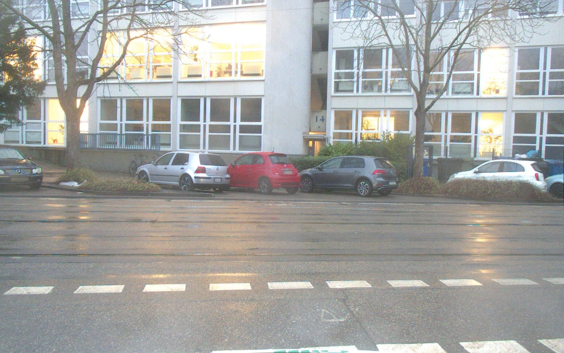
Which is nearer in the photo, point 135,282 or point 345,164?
point 135,282

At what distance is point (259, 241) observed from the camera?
7893mm

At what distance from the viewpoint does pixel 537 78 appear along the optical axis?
32.7 meters

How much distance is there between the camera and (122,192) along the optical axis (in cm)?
1498

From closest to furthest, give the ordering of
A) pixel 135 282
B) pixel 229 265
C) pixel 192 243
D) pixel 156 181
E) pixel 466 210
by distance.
pixel 135 282 < pixel 229 265 < pixel 192 243 < pixel 466 210 < pixel 156 181

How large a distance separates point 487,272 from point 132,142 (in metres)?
22.6

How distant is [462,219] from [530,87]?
23718 millimetres

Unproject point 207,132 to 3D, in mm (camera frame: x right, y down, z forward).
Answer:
(-4367, -2145, 26177)

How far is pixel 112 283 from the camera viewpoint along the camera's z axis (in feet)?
17.8

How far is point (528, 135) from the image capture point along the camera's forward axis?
2902 cm

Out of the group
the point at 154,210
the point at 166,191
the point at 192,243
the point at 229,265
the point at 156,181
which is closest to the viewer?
the point at 229,265

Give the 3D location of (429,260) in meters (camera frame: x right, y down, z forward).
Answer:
(2.07, 1.20, 6.88)

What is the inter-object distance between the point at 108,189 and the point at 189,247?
876cm

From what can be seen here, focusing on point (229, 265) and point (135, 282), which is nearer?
point (135, 282)

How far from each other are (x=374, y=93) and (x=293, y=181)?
14711 mm

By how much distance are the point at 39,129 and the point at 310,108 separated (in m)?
18.8

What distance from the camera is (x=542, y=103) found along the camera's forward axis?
93.8 ft

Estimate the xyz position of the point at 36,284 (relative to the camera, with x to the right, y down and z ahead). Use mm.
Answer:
(-2843, 1196, 5389)

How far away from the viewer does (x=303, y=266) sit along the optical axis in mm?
6300

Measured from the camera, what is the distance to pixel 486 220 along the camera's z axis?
36.9 feet

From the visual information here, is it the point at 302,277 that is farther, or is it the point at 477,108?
the point at 477,108

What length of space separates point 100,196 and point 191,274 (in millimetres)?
10079

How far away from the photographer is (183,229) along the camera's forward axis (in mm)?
8837
